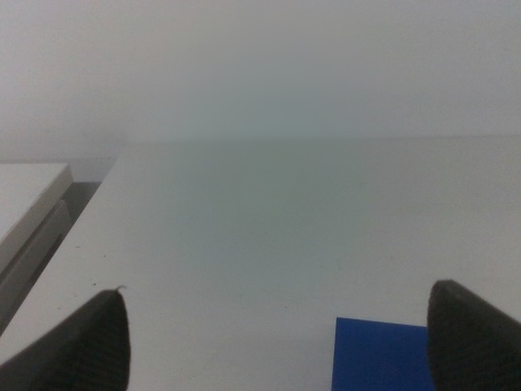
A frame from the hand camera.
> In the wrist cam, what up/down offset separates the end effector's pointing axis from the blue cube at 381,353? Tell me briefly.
Roughly 10.2 centimeters down.
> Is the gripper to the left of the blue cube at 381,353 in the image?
yes
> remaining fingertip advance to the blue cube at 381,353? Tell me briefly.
Looks like 11.7 centimeters.
